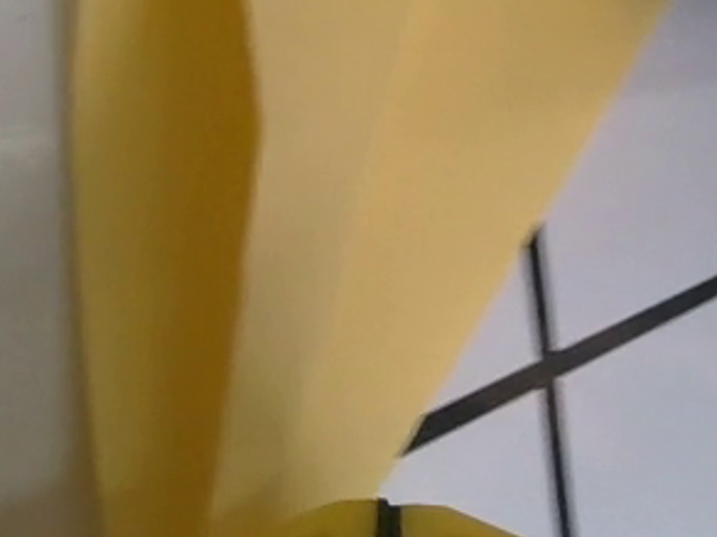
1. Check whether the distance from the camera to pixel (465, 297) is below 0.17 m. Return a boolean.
true
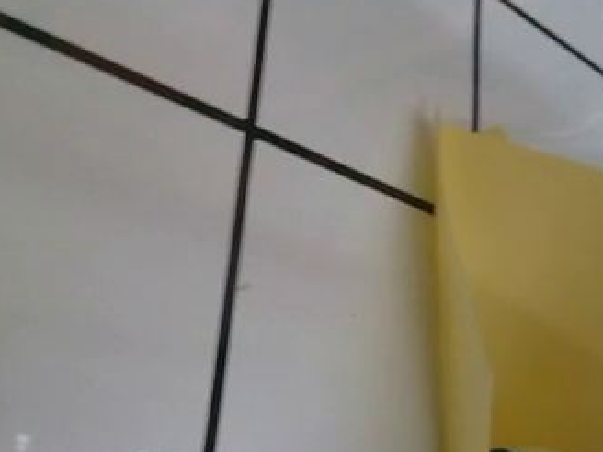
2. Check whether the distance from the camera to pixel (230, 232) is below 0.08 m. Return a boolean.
false
